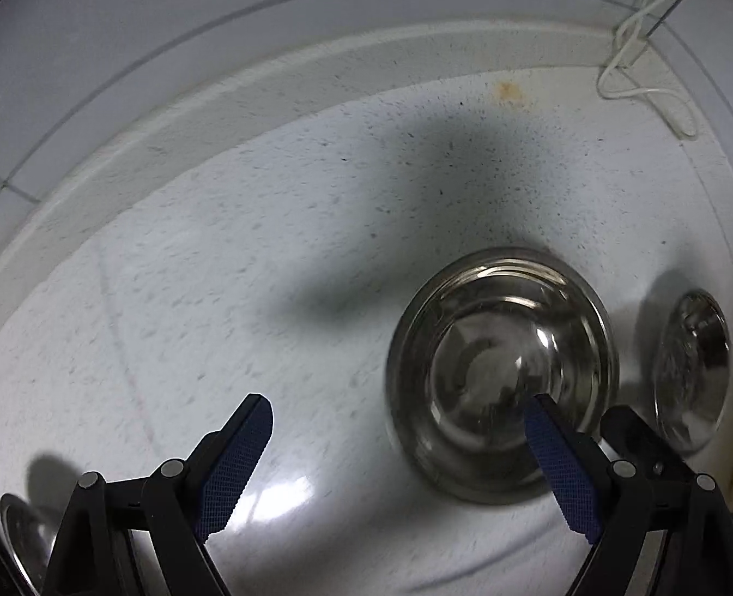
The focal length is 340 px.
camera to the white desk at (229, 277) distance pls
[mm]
Its depth is about 217 mm.

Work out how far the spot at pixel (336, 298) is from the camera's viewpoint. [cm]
21.7 cm from the camera.

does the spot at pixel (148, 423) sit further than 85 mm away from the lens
yes

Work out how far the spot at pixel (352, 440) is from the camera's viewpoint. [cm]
Somewhere near 20.3 cm.

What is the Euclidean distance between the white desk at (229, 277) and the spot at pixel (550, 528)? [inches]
12.2 in or so.

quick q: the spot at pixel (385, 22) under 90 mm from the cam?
no

